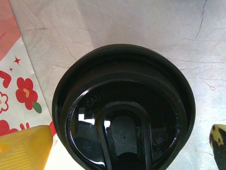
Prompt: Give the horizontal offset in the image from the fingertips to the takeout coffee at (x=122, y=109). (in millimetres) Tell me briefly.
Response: Roughly 5 millimeters left.

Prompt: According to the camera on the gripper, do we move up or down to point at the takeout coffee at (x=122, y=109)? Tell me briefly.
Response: Up from the camera's view.

